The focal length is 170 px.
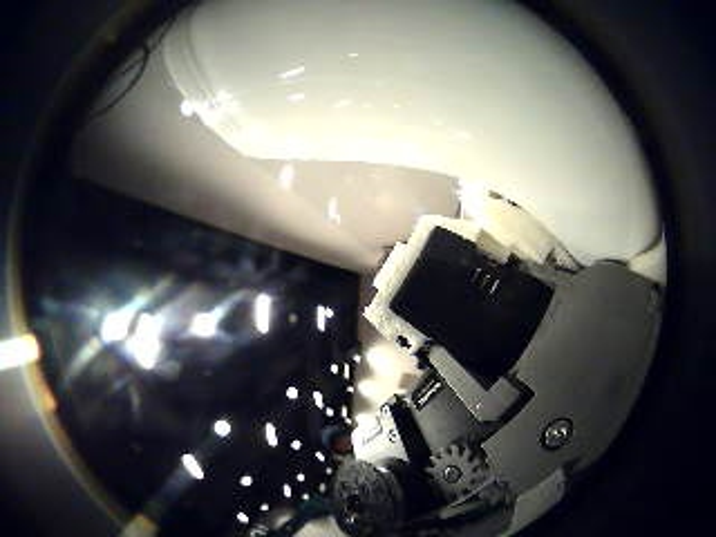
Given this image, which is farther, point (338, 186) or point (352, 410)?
point (352, 410)

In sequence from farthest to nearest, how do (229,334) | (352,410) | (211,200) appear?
(352,410) > (229,334) > (211,200)

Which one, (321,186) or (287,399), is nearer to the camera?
(321,186)

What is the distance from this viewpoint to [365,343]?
6.216 meters

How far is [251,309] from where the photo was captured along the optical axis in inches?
114.15

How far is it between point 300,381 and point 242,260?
3.314 metres

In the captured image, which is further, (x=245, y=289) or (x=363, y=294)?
(x=363, y=294)

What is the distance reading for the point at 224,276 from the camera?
2.494 meters

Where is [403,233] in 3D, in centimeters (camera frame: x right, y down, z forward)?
(55.3, -37.3, 192.3)

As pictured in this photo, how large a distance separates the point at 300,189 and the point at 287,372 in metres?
4.038

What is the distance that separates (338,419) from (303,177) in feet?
23.996

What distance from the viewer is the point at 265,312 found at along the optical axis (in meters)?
2.754

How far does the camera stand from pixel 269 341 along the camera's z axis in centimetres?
317.0

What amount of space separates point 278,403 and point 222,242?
3697 millimetres

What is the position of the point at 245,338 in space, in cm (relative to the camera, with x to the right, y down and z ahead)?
(-212.5, 139.9, 268.6)

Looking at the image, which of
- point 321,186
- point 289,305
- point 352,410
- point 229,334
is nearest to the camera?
point 321,186

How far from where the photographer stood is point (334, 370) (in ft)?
15.979

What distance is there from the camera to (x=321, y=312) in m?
4.473

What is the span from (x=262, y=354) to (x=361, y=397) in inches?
184.02

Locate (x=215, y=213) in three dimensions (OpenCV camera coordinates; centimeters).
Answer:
(-206.9, -76.5, 195.7)

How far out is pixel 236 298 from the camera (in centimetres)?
264.4

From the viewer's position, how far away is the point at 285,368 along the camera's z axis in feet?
11.142

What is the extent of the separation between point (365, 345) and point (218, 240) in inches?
231.40
